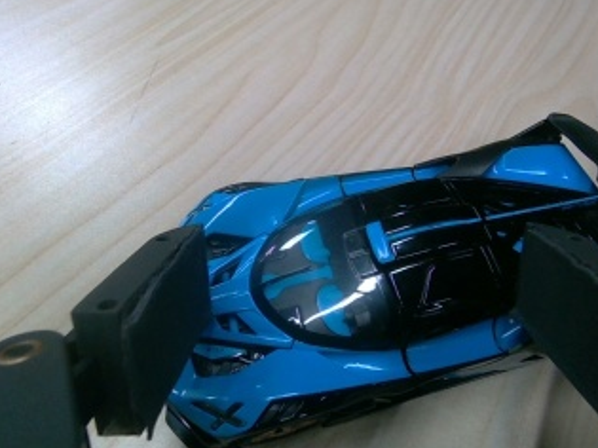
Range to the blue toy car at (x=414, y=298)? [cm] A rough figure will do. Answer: 10
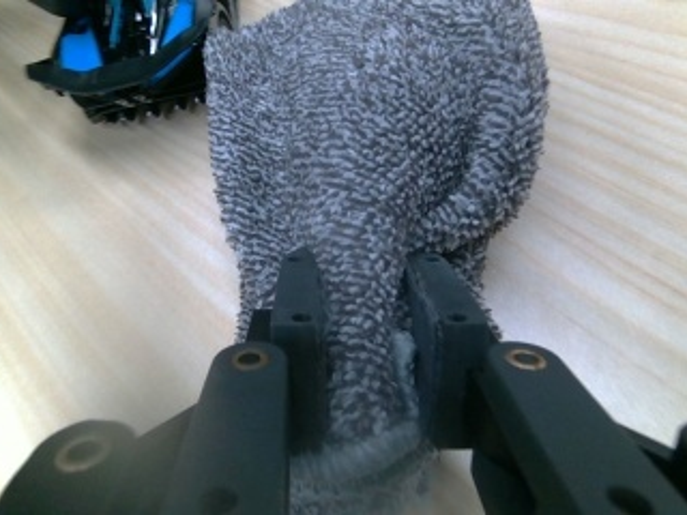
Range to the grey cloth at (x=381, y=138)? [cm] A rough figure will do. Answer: 9
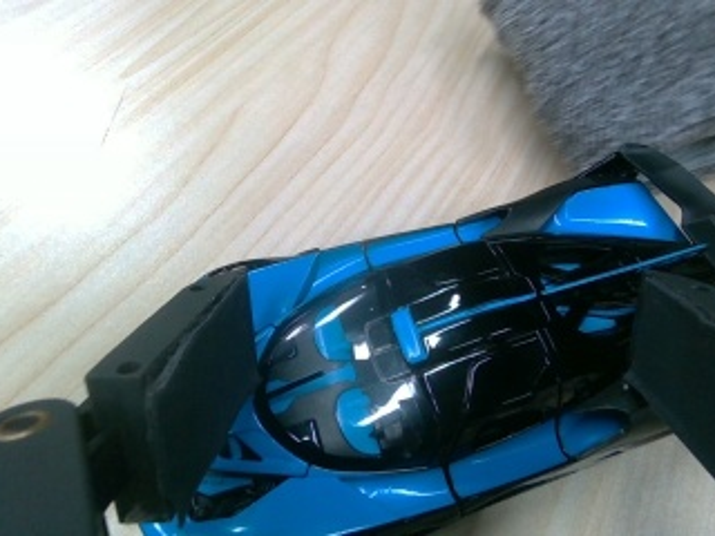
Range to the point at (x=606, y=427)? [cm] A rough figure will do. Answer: 8
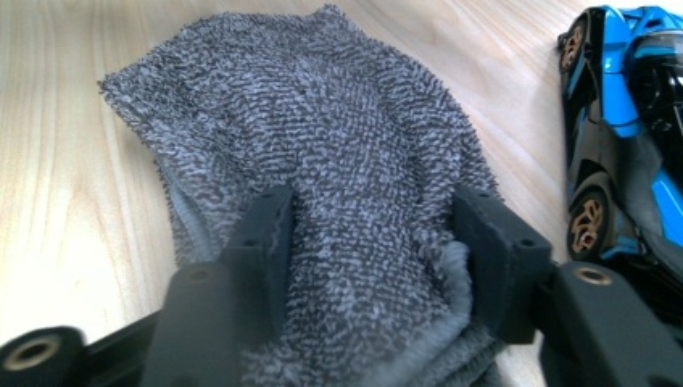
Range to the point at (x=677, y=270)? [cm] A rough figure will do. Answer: 8
